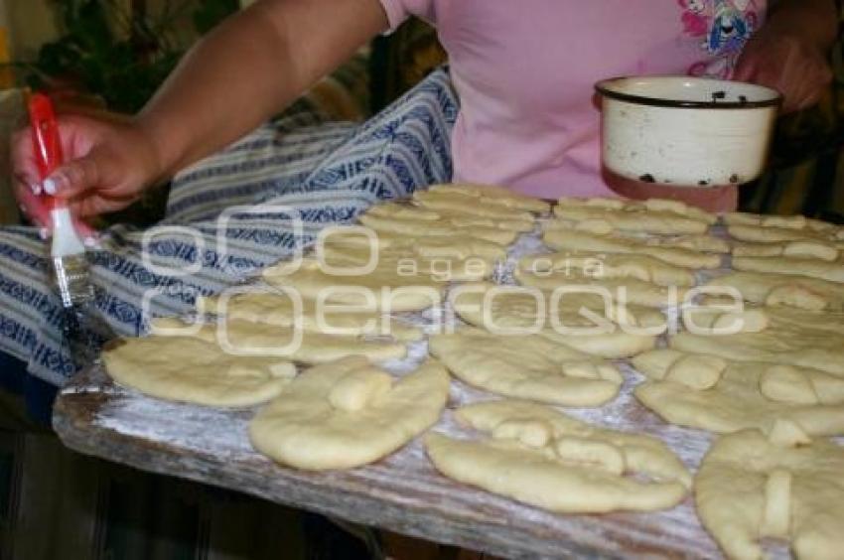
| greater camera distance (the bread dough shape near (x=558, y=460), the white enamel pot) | white enamel pot |
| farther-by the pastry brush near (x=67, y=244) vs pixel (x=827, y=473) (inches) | 7.0 |
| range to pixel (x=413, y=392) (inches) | 38.9 |
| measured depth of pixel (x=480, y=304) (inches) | 44.9 |
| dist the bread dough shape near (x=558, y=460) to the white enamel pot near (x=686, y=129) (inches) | 15.8 |
